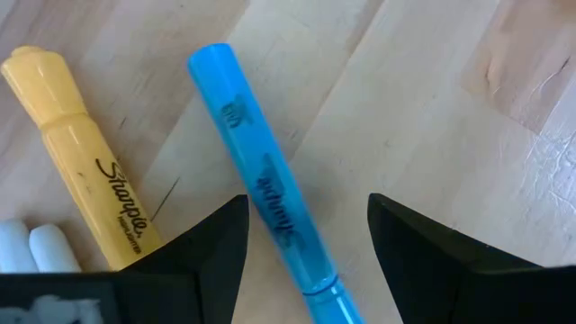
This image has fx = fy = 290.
To face the blue marker at 262,191 head-on, the hand should translate 0.019 m to the left and 0.010 m up.
The lateral shift required before the jaws line up with the yellow marker at 88,176 is 0.076 m to the left.
The end-effector-frame vertical offset from the gripper line to the yellow marker at 88,176 comes out to 0.017 m up.
